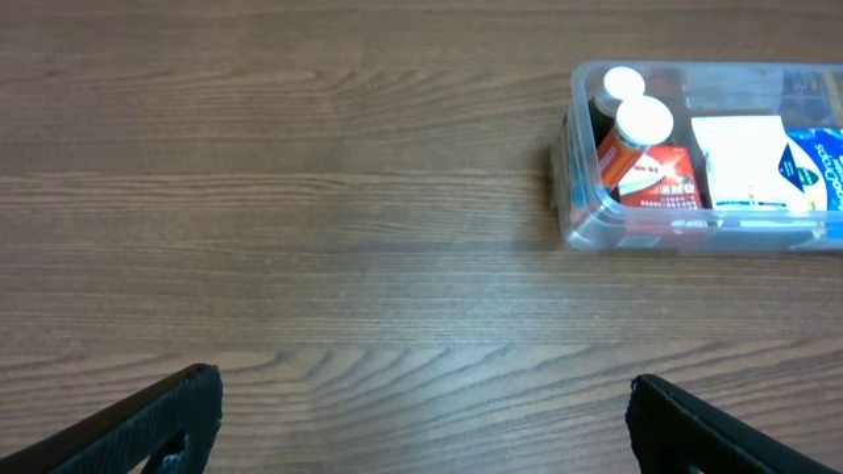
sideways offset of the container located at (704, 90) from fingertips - right by 233 millimetres
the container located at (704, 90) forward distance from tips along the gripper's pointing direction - 301 millimetres
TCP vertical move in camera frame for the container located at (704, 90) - up
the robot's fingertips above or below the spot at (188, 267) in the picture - below
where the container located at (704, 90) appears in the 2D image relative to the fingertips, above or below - above
